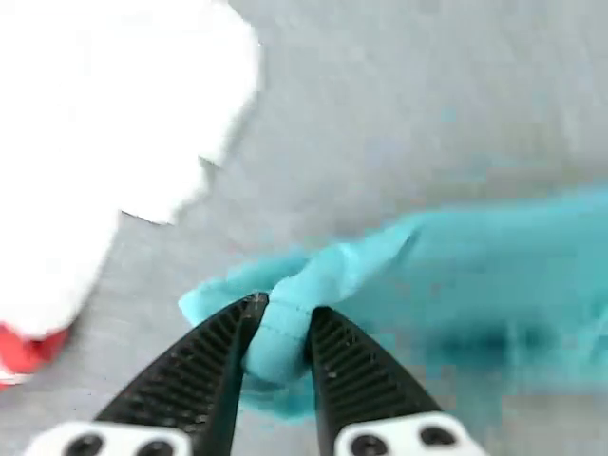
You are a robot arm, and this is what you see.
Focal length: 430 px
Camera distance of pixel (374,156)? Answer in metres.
About 0.309 m
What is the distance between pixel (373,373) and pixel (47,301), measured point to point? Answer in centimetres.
About 24.5 cm
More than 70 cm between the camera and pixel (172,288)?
No
